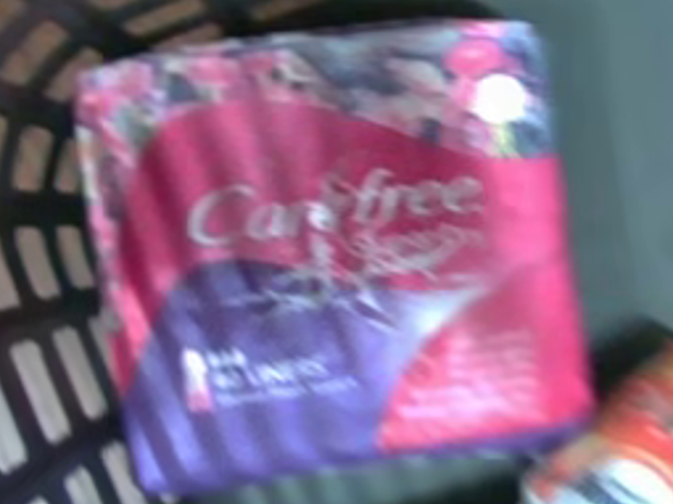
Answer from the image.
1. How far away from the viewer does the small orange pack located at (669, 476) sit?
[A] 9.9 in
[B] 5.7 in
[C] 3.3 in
A
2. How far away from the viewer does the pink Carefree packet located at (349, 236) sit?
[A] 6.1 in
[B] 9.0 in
B
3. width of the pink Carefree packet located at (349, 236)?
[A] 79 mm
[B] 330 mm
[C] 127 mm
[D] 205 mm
C
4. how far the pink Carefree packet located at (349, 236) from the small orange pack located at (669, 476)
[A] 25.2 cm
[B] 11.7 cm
B
